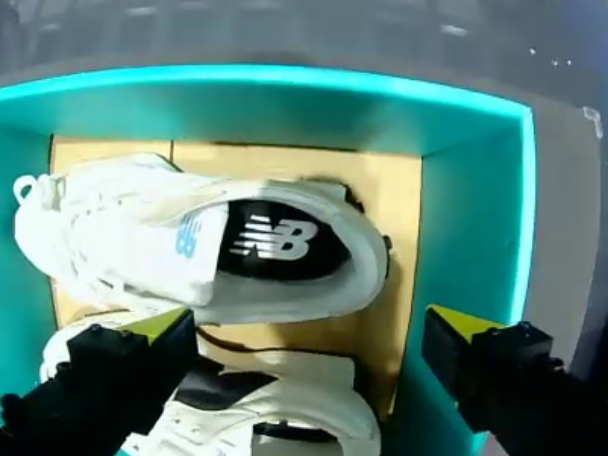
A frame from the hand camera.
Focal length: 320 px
What distance separates point x=328, y=255 from the camera?
About 0.211 m.
Range to point x=231, y=356?
I'd say 0.249 m.
What's the distance to point x=422, y=377 from the camera position?
It's 0.234 m away.
